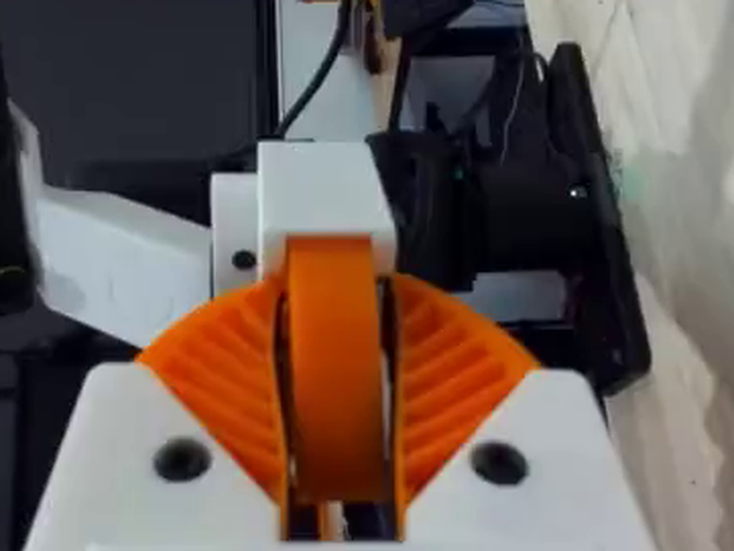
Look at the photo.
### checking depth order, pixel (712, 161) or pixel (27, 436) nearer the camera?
pixel (712, 161)

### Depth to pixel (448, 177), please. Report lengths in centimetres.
about 39.7 cm

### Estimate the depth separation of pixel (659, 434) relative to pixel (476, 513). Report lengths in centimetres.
about 27.0 cm

